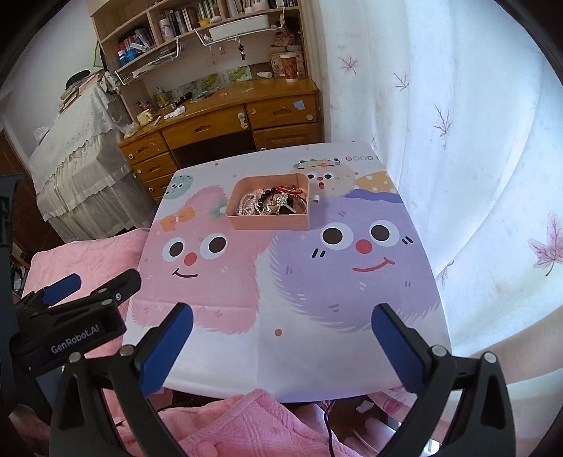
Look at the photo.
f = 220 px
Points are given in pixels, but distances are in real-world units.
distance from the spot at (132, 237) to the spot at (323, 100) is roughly 95.9 cm
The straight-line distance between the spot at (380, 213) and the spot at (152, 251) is 56.3 cm.
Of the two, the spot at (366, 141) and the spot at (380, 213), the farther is the spot at (366, 141).
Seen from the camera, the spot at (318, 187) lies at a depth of 51.3 cm.
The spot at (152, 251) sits 48.6 cm from the camera.
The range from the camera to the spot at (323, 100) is 73.7 cm.
